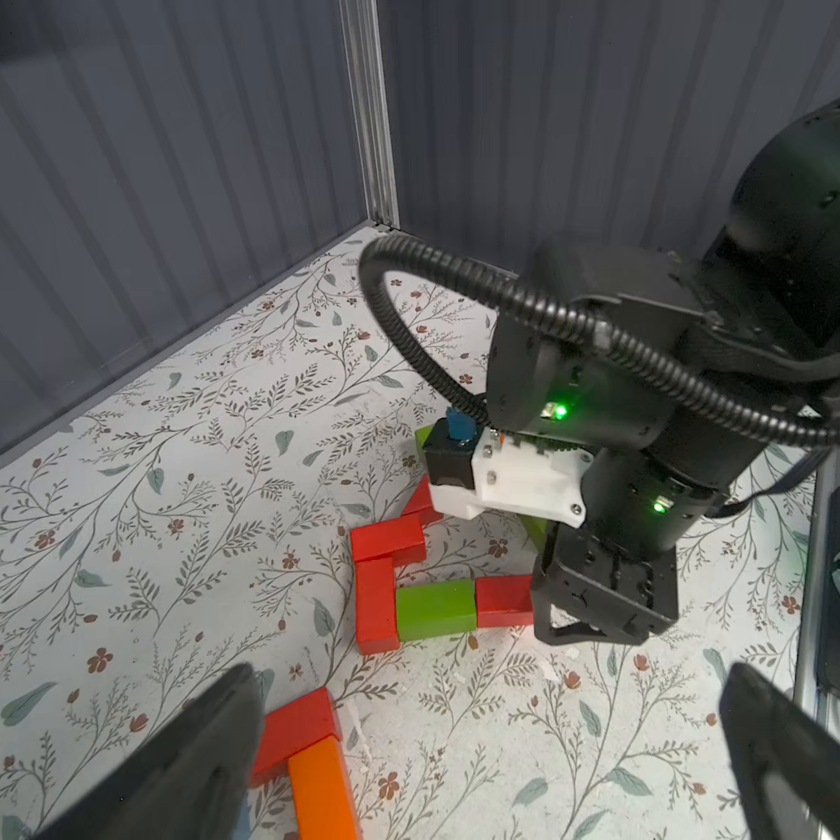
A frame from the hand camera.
* **the green brick at (435, 610) L/R of the fingertips:** left
* **the orange block at (323, 794) L/R of the fingertips:** left
* **Cam view up-or-down from the gripper's centerline for the orange block at (323, 794):** down
* **gripper advance needed to reach the green brick at (435, 610):** 19.6 cm
* **the red block at (500, 593) ahead of fingertips along the tool axis:** 21.0 cm
* **end effector lateral offset to the red block at (500, 593):** 0.9 cm to the right
